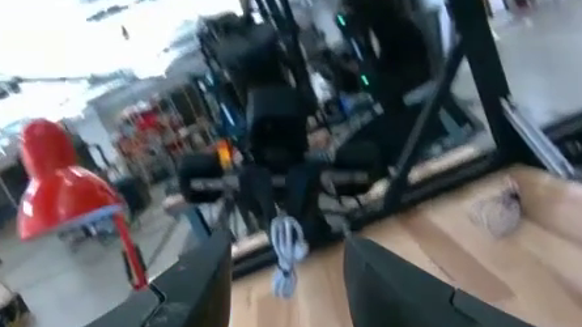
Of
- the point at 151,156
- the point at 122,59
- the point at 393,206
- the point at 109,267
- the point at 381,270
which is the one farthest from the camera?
the point at 151,156

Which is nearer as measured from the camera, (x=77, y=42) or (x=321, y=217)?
(x=321, y=217)

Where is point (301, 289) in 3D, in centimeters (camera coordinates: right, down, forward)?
(1.5, 19.2, 64.0)

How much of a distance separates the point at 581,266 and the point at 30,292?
576.7 centimetres

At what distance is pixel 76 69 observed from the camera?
5.062 meters

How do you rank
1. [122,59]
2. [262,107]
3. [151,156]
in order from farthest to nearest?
[151,156] → [122,59] → [262,107]

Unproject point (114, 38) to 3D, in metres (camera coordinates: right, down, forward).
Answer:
(-2.144, -1.515, 5.043)

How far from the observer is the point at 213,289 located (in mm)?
73

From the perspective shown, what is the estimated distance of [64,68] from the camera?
5.029 metres

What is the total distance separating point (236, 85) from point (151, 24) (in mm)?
5181

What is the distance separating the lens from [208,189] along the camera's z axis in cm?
41.6

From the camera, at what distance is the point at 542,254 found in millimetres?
498

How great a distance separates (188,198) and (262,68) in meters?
0.147

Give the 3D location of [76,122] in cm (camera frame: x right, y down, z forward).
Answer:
(-274.9, -53.1, 524.0)

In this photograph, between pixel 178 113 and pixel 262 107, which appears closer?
pixel 262 107

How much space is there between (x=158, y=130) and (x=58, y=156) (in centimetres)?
519.5

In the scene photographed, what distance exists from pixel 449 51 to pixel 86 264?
5325 mm

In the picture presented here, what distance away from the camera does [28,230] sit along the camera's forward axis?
0.431 m

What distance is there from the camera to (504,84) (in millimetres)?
721

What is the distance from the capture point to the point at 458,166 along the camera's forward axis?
800mm

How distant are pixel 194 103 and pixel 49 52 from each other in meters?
1.831

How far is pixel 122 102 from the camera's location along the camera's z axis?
5297 millimetres

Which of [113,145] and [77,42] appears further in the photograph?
[113,145]
